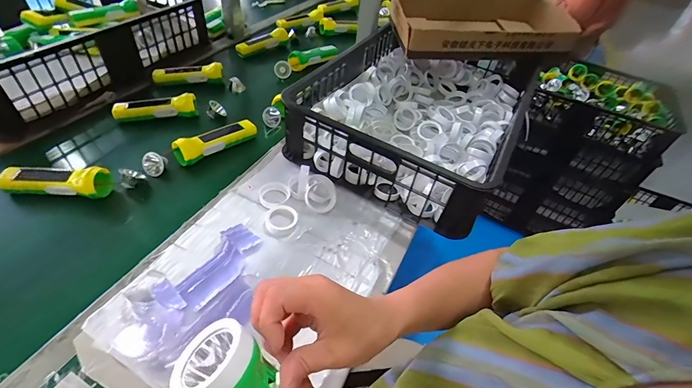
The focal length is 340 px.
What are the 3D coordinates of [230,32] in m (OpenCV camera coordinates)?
(-0.353, -0.492, 1.043)

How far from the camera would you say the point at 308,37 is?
3.914 feet

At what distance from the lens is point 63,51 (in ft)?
2.294

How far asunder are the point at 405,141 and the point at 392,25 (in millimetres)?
381

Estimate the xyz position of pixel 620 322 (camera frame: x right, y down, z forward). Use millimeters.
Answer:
(166, 77, 207)

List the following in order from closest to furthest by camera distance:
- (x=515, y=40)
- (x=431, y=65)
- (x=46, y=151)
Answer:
(x=46, y=151) → (x=515, y=40) → (x=431, y=65)

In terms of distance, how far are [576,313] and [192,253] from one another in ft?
1.611

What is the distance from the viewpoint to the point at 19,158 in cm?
66.9

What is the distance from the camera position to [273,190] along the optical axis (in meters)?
0.628

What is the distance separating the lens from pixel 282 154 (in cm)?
69.6

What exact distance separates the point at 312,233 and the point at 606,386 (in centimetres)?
44.5

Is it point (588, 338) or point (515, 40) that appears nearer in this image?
point (588, 338)

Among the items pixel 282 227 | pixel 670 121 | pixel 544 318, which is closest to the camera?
pixel 544 318

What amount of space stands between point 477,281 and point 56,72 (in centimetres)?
87.4

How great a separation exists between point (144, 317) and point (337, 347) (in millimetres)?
306

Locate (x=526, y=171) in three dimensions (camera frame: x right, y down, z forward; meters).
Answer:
(0.817, -0.100, 1.549)

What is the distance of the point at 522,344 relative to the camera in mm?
241

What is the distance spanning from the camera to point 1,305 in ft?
2.100

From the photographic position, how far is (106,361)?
41.4cm

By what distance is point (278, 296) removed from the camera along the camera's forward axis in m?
0.242

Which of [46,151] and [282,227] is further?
[46,151]

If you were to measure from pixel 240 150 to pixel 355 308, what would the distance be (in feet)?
1.863

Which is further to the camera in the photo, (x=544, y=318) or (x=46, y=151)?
(x=46, y=151)
